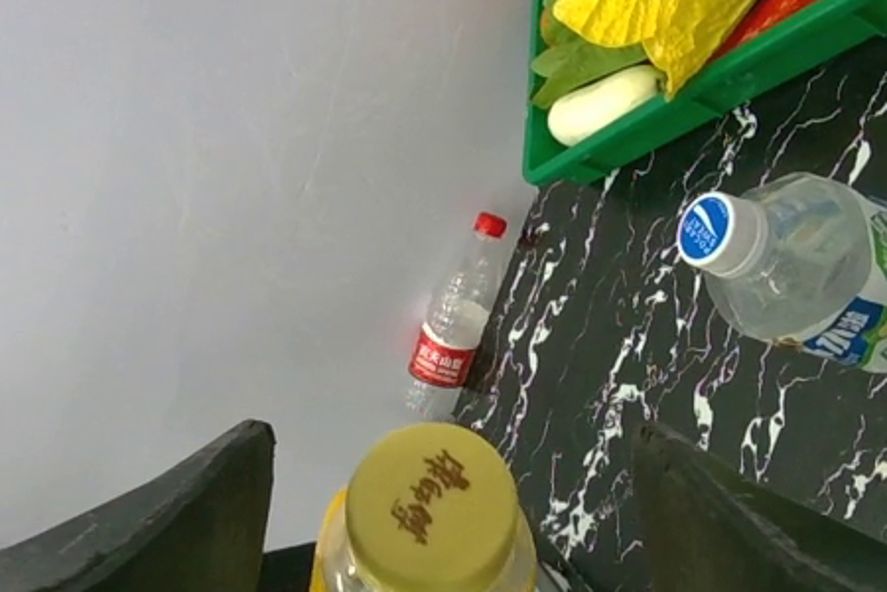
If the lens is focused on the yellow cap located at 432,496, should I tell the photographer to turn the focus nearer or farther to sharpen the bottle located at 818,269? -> farther
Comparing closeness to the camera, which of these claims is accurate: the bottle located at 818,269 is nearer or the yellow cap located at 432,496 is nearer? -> the yellow cap is nearer
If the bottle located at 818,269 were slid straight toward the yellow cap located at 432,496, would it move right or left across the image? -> left
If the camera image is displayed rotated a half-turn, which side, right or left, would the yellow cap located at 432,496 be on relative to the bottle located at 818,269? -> right
